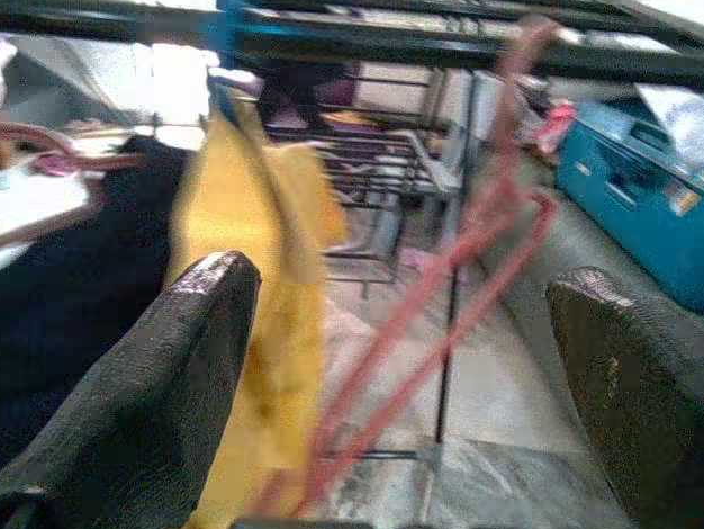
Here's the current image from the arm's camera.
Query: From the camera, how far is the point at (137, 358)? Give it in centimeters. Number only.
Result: 6.3
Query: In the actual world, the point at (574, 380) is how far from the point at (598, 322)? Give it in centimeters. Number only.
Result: 1.7
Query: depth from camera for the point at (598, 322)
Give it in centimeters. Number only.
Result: 8.2
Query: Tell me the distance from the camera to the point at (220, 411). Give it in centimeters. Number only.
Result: 8.1
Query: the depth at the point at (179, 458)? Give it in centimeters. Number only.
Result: 6.7
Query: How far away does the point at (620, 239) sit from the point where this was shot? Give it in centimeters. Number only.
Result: 86.1
